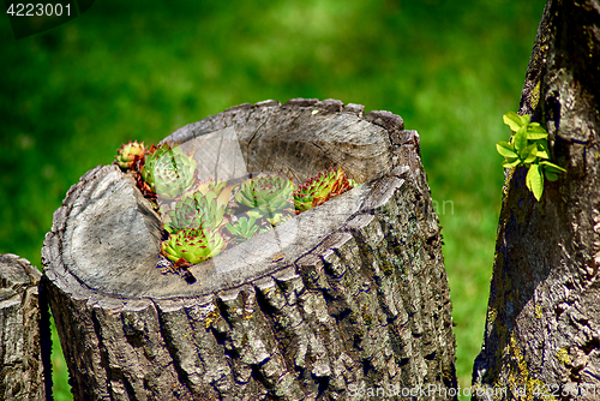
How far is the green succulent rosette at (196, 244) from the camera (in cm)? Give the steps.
Edge pixels: (161, 252), (224, 241)
Actual span ≈ 5.8 cm
Span in pixels = √((224 − 161)² + (252 − 241)²) = 64 px
Focal length ≈ 3110 px
Distance from the camera = focal length × actual span / span in pixels = 3110 × 5.8 / 64 = 281.8 cm
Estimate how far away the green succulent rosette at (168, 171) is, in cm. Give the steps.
Edge pixels: (147, 154), (182, 193)
Actual span ≈ 4.9 cm
Span in pixels = √((182 − 147)² + (193 − 154)²) = 52 px
Distance from the camera = focal length × actual span / span in pixels = 3110 × 4.9 / 52 = 293.1 cm
